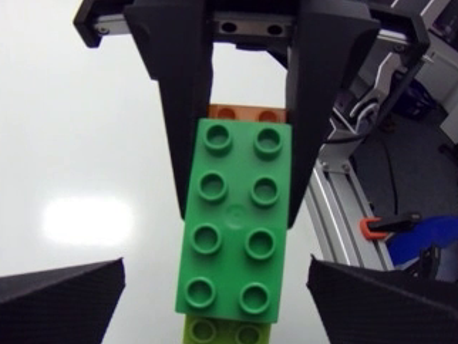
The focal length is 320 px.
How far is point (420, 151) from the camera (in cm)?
211.3
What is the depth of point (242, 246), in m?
0.094
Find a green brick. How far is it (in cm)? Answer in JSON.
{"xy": [236, 208], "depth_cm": 9.7}
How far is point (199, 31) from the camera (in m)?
0.103
